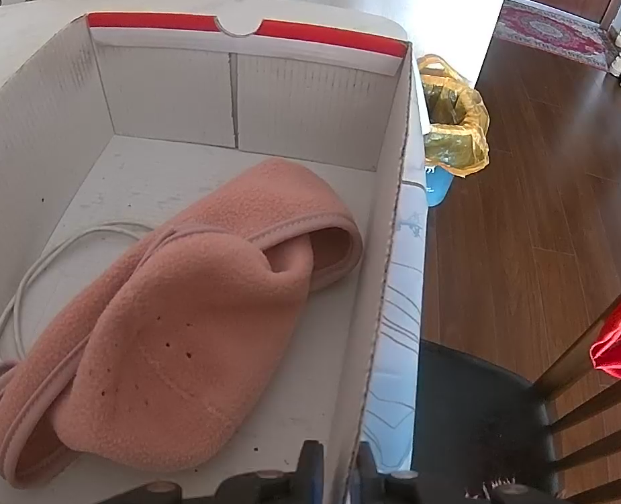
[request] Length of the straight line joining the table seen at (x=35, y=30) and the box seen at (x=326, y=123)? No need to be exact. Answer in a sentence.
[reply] I get 423 mm.
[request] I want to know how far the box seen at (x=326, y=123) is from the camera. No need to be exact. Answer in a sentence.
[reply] I'd say 318 mm.
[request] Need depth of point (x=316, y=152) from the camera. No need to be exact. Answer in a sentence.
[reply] The camera is 340 mm from point (x=316, y=152).
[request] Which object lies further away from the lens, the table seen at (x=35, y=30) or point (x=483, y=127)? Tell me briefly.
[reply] Looks like point (x=483, y=127).
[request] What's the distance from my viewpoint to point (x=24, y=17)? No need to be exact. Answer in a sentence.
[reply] It's 517 mm away.
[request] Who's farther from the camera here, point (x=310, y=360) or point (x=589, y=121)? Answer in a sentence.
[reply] Point (x=589, y=121), it's more distant.
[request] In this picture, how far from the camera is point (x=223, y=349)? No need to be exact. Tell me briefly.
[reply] Around 211 mm.
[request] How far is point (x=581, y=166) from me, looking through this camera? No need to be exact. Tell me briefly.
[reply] Approximately 1595 mm.
